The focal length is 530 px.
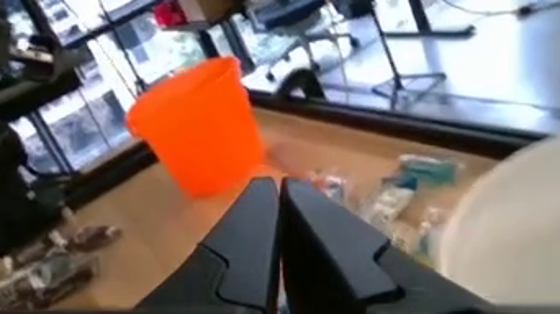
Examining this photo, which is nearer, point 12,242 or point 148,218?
point 148,218

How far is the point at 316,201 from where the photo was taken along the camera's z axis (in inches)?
3.68

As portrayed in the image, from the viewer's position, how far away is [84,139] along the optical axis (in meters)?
3.385

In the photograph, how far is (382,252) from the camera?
7.5 cm

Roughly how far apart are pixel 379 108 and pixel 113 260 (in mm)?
330

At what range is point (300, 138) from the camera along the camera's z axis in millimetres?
643

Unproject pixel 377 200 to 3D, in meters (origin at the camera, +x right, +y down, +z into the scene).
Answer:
(0.075, 0.033, 0.431)

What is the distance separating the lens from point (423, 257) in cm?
37.8

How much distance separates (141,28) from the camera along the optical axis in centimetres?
345.8

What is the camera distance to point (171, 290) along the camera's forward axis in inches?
2.48

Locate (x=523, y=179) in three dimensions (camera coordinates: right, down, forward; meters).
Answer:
(0.101, 0.009, 0.234)

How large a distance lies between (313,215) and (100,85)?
353.6 centimetres

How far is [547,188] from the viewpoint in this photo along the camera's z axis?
0.237 metres

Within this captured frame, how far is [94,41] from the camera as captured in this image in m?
3.337

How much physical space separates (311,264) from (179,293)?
0.077ft

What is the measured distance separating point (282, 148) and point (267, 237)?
1.839 feet

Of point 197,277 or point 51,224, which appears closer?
point 197,277

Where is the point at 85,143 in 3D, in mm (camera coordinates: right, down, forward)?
(-1273, -90, 3394)

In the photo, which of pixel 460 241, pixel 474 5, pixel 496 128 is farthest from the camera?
pixel 474 5

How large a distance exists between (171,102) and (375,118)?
0.838ft

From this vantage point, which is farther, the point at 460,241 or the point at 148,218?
the point at 148,218

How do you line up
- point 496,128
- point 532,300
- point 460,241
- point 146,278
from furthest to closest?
1. point 146,278
2. point 496,128
3. point 532,300
4. point 460,241

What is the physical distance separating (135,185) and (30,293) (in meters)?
0.217
